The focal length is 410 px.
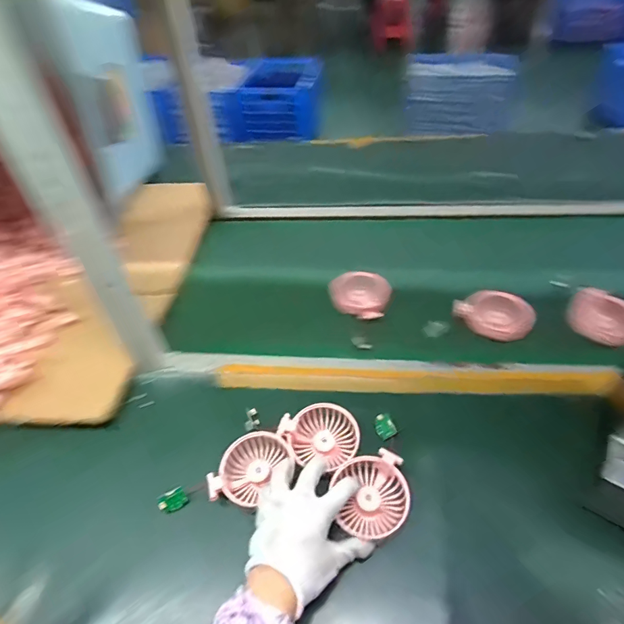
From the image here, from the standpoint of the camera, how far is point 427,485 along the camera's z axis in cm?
50.9

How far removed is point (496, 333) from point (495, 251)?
0.59m

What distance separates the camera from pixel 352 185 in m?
1.57

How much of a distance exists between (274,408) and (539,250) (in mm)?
933

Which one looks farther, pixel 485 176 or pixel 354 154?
pixel 354 154

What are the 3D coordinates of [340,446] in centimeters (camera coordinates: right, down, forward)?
(3.7, 17.4, 53.5)

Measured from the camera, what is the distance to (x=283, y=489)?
0.45 m

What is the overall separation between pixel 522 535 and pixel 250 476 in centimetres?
31.9

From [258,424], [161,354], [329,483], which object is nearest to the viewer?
[329,483]

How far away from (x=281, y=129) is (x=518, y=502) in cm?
212.3

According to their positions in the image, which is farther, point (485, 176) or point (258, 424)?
point (485, 176)

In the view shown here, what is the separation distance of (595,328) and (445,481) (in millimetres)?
344

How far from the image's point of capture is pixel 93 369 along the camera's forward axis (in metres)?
0.67

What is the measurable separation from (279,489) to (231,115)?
208.9 centimetres

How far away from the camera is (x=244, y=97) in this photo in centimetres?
207.0

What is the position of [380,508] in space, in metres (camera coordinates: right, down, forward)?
(0.079, 0.226, 0.476)

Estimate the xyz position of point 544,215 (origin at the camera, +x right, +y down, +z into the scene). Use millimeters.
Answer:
(567, -234, 1004)

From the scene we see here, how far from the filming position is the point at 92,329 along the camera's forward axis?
0.70m

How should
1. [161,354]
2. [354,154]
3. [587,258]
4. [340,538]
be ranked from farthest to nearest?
[354,154]
[587,258]
[161,354]
[340,538]

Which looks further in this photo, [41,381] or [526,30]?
[526,30]

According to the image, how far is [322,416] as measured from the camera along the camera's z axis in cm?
55.3

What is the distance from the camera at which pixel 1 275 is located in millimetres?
745

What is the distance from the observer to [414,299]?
2.830 ft
